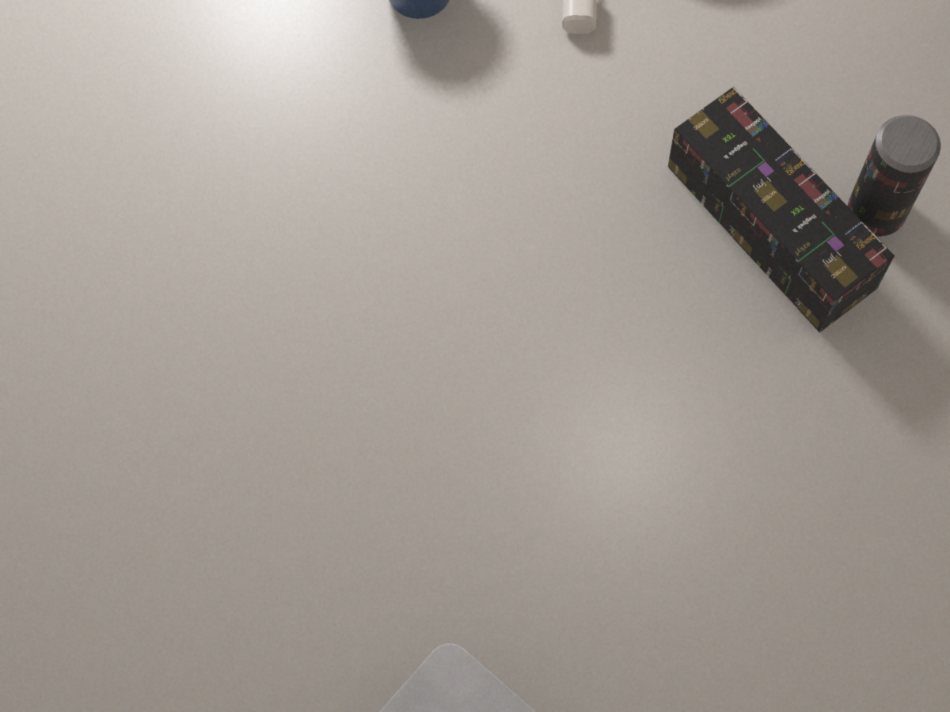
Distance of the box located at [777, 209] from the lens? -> 135 centimetres.
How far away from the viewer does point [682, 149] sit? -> 139 centimetres.
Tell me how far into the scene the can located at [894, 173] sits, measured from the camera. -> 130 centimetres.
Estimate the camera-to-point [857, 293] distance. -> 136 centimetres.
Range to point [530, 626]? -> 131 centimetres.
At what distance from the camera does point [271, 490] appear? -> 135 centimetres.
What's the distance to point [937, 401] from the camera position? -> 136 centimetres.
